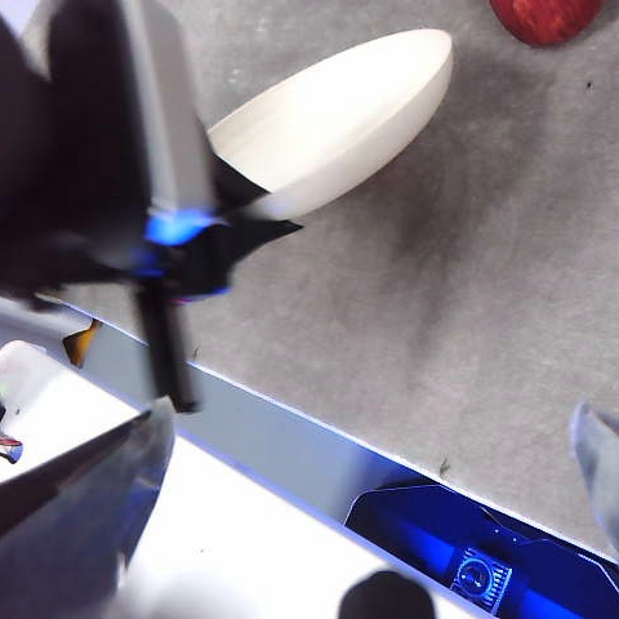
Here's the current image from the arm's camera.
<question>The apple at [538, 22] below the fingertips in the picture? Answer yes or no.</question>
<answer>No.</answer>
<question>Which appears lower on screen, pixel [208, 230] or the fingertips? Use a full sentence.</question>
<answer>The fingertips are lower in the image.</answer>
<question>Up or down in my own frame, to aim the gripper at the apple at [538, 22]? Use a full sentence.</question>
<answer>In the tool frame, the vertical direction toward the apple at [538, 22] is up.</answer>
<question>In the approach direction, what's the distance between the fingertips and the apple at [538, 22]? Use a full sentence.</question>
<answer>Counting only the direction the gripper points, the apple at [538, 22] is ahead of the jaw tips by 26.6 centimeters.</answer>
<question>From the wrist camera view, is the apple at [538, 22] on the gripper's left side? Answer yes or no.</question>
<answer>No</answer>
